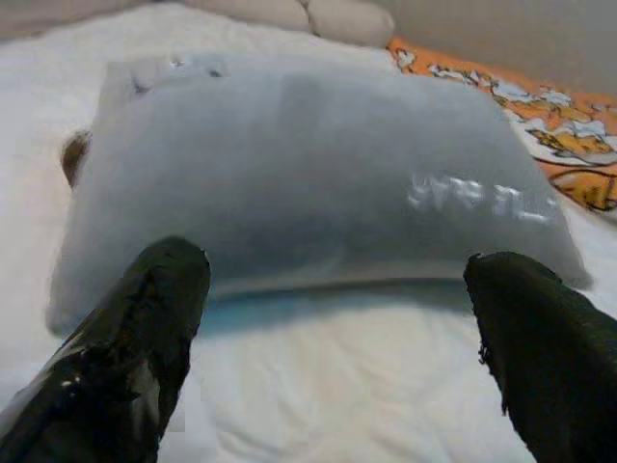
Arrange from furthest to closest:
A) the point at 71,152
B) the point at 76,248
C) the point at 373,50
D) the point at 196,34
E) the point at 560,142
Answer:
the point at 373,50 > the point at 196,34 > the point at 560,142 > the point at 71,152 > the point at 76,248

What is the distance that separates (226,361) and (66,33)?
761 mm

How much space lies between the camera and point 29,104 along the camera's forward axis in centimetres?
48.9

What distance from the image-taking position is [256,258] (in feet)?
0.800

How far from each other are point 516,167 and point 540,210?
0.039 metres

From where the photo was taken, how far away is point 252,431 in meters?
0.253

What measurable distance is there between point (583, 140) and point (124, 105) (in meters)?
0.913

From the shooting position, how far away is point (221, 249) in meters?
0.235

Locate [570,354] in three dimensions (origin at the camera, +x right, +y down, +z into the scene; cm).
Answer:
(4.5, 2.1, 6.6)

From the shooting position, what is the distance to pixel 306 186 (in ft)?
0.820

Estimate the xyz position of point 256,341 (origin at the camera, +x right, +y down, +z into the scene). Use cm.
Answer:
(-3.8, 8.5, 29.3)

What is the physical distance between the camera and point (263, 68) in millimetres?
298

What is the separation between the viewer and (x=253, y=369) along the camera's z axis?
27.7cm

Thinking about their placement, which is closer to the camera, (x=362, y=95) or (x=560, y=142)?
(x=362, y=95)

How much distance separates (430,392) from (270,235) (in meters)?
0.174

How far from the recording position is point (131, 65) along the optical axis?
1.029 ft

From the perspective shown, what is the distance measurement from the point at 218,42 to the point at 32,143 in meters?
0.557

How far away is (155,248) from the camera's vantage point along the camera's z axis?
0.089 m

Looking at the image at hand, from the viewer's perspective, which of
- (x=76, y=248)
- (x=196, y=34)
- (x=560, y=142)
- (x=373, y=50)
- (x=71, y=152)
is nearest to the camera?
(x=76, y=248)

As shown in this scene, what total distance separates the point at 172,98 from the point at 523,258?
252 millimetres

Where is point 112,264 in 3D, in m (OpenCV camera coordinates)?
(-0.112, 0.021, 0.224)

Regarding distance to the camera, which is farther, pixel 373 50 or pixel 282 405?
pixel 373 50

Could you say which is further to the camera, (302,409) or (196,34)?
(196,34)
